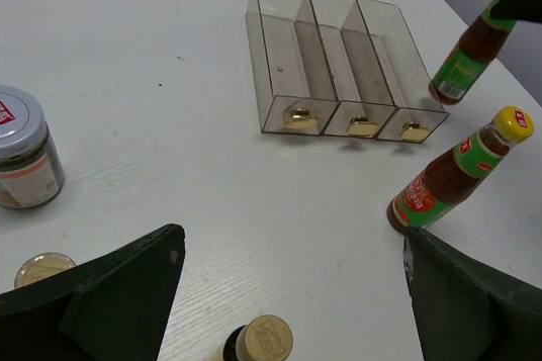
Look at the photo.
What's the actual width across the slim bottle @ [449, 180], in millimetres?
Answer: It's about 45 millimetres across.
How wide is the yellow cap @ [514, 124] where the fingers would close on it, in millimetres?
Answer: Just about 33 millimetres.
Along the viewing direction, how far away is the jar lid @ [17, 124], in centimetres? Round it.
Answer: Its depth is about 29 centimetres.
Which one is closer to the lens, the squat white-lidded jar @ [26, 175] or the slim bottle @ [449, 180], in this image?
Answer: The squat white-lidded jar is nearer the lens.
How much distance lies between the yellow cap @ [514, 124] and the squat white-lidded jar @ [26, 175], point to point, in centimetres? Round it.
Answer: Straight line: 40 centimetres.
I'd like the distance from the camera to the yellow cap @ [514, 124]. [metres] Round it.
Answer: It's roughly 0.33 metres from the lens.
